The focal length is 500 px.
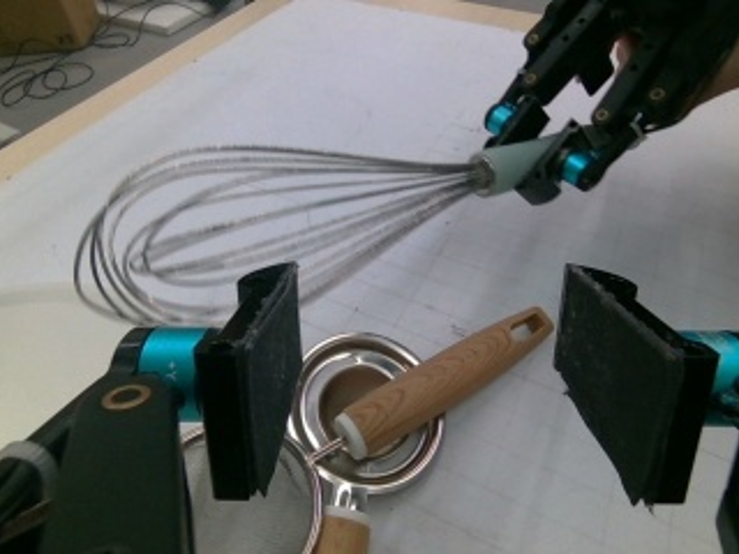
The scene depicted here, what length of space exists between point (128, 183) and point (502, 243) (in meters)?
0.261

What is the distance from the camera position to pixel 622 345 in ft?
0.259

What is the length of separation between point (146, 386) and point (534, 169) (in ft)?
0.665

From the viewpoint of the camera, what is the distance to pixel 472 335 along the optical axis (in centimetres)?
24.0

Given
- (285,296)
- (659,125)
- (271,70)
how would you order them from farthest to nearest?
(271,70) > (659,125) > (285,296)

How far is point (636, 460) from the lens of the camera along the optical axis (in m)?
0.074

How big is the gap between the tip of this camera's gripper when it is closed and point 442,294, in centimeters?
17.0

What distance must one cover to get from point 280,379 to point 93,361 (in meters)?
0.197

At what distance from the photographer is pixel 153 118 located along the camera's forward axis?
1.350ft

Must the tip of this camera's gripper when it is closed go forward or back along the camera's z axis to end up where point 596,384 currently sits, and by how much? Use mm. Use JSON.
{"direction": "back", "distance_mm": 26}

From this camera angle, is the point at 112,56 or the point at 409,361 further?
the point at 112,56

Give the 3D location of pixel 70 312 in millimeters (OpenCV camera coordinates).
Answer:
(-157, 19, 264)

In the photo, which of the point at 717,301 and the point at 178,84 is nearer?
the point at 717,301

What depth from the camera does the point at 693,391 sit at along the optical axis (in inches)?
2.60

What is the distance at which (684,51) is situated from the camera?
0.665 ft

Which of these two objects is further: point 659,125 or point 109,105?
point 109,105

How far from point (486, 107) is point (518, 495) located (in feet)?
1.022

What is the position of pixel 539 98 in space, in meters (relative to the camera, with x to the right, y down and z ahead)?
(0.085, -0.090, 0.247)

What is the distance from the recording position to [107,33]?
203.5 cm

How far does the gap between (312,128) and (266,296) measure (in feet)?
1.085

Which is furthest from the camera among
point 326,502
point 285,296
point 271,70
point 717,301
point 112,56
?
point 112,56

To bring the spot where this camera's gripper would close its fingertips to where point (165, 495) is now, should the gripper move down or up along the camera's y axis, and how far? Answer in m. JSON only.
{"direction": "down", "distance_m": 0.016}

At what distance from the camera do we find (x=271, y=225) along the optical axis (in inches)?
12.70

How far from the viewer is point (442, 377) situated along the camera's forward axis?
0.716ft

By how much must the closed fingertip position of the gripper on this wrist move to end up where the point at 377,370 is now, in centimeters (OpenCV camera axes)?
(-0.9, 3.7, 12.1)

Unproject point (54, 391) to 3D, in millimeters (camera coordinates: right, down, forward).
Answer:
(-146, 53, 234)

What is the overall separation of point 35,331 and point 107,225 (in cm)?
9.4
